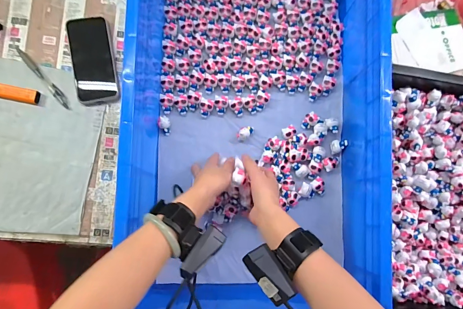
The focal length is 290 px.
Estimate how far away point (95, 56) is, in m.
0.539
